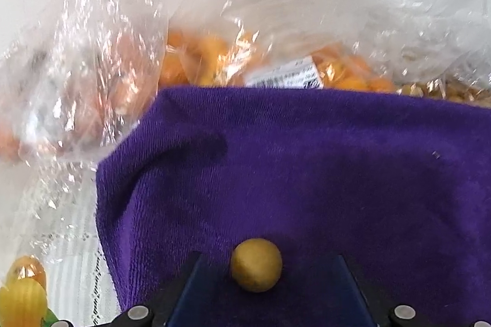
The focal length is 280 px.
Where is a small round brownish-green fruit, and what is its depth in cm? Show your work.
Pixel: (256, 264)
Opposite edges: (256, 238), (256, 292)
Size in the image = 292 − 238 = 54 px
Actual size ≈ 2.7 cm
Depth = focal length × actual size ÷ size in the image = 280 × 2.7 ÷ 54 = 14.0 cm
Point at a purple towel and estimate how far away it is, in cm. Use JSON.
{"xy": [396, 183], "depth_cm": 18.9}
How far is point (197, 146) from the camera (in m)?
0.167
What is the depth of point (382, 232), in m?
0.167
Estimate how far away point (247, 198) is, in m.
0.173
